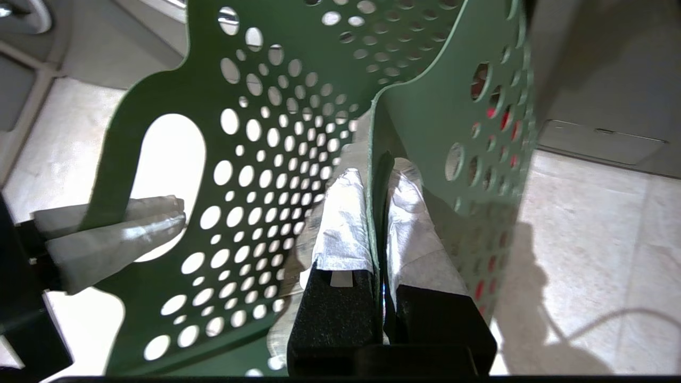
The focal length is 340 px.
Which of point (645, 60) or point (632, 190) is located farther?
point (632, 190)

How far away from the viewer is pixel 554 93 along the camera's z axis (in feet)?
1.640

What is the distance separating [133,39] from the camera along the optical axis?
81.0 cm

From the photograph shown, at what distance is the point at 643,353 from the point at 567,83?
490 millimetres

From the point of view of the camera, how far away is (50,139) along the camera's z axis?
3.492 ft

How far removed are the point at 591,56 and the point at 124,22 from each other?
887mm

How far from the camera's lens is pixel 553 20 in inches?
16.25

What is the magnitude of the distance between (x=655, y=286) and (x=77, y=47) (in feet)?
4.698

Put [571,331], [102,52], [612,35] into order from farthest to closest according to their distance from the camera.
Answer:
1. [102,52]
2. [571,331]
3. [612,35]

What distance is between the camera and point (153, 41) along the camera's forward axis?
2.655ft

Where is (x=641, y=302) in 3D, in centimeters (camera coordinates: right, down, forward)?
(53.7, 19.8, 61.1)

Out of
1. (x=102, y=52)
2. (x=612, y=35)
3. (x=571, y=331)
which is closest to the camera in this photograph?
(x=612, y=35)

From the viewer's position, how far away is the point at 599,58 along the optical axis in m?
0.421

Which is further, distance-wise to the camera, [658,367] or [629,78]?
[658,367]

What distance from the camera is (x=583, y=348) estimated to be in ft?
1.935

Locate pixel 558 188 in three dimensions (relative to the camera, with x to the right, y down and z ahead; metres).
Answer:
(0.401, -0.008, 0.632)

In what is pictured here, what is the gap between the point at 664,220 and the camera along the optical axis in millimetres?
624

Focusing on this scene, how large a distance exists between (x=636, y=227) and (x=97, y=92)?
1.549 meters

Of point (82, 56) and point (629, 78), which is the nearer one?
point (629, 78)

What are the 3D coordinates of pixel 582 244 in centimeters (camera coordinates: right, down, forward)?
(41.3, 9.1, 58.7)

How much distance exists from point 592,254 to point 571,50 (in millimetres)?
356

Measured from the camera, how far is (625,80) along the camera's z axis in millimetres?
433

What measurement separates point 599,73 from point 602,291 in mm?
383
